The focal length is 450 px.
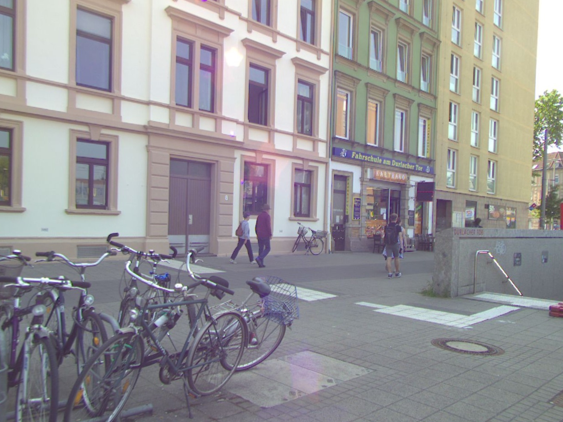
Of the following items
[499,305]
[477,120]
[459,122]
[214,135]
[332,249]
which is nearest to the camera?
[499,305]

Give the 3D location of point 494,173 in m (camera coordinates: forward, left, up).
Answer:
(31.74, -14.33, 2.42)

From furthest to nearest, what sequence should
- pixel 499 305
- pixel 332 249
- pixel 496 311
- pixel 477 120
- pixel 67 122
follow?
pixel 477 120 > pixel 332 249 > pixel 67 122 > pixel 499 305 > pixel 496 311

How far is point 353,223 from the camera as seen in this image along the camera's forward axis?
20811 mm

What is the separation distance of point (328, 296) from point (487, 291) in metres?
3.28

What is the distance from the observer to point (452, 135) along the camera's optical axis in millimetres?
27323

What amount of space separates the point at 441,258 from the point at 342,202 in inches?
463

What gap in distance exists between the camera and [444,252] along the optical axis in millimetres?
9086

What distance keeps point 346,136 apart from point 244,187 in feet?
21.0

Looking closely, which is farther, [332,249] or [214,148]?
[332,249]

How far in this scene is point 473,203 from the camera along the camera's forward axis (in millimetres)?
29604

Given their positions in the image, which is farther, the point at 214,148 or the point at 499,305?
the point at 214,148

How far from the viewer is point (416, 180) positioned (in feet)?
80.9

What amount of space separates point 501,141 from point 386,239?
23.7 m

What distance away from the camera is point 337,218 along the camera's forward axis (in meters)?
20.3

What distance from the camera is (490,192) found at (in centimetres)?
3095

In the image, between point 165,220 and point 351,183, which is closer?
point 165,220

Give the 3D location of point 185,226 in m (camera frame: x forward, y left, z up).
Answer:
(14.78, 3.18, -0.48)

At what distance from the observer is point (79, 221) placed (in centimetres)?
1214

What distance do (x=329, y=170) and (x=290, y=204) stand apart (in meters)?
2.72

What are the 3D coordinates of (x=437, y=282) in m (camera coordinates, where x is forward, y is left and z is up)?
(9.17, -3.10, -1.38)

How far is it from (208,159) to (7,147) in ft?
19.9

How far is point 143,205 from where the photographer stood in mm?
13507
